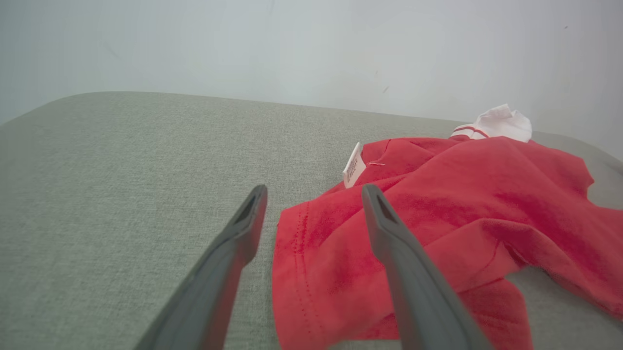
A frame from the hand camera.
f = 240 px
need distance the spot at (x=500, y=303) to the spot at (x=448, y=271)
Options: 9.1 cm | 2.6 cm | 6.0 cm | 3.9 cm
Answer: 3.9 cm
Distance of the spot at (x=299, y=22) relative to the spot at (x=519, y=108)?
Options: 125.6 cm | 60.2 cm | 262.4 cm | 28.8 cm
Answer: 60.2 cm
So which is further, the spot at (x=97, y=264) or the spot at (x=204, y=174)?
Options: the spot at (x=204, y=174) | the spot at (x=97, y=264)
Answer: the spot at (x=204, y=174)
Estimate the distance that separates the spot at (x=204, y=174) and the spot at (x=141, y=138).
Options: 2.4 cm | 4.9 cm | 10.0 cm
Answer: 10.0 cm
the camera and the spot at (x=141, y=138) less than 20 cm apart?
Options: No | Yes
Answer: No
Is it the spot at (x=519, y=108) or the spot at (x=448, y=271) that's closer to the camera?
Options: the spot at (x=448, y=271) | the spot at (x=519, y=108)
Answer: the spot at (x=448, y=271)
